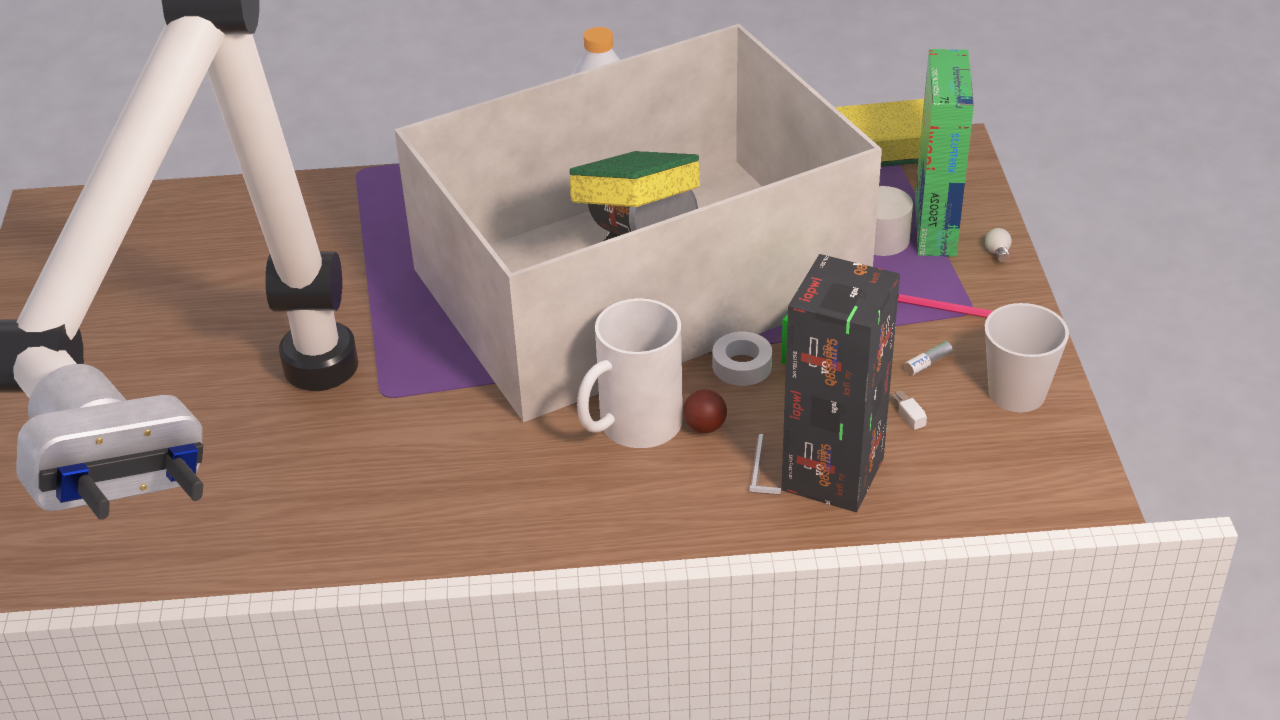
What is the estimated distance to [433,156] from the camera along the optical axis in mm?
1716

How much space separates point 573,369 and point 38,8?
7.498 ft

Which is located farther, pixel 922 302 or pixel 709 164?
pixel 709 164

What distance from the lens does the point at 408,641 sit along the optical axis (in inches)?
52.37

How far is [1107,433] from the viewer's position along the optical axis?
62.56 inches

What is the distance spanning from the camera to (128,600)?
147.2 centimetres

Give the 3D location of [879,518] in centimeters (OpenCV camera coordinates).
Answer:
(20.6, 13.6, 151.8)

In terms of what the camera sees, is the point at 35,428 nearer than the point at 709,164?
Yes

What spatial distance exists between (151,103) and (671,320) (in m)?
0.495

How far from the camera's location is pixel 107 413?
3.959 feet

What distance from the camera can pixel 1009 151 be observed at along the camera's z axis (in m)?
3.017

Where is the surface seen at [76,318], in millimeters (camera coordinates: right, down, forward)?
(-418, -31, 1309)

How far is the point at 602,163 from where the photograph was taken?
1626 millimetres

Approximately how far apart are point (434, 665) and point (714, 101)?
74.7cm

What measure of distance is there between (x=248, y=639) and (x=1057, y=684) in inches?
25.26

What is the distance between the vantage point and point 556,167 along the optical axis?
70.81 inches

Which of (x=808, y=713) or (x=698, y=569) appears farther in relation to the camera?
(x=808, y=713)
